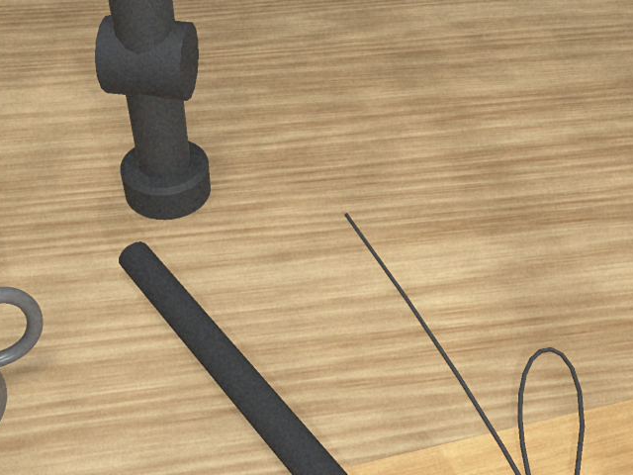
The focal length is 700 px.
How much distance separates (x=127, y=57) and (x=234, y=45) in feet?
0.969

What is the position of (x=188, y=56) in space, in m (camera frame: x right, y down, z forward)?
(-0.089, -0.125, 0.487)

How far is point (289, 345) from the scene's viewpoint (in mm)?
491

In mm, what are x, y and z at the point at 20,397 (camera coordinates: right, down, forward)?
(-192, 104, 453)

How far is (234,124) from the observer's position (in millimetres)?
657

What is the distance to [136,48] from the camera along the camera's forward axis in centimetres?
46.5

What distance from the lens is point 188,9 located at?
2.609ft

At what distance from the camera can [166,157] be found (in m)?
0.536

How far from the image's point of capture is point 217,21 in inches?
30.72

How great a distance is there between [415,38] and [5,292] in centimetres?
53.0

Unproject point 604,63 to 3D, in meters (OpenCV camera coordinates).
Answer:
(0.305, -0.184, 0.755)

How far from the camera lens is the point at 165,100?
0.500 m

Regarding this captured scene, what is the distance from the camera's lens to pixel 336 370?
47.9 cm

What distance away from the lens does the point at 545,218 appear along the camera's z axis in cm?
59.0

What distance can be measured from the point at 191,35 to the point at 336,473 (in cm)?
30.5
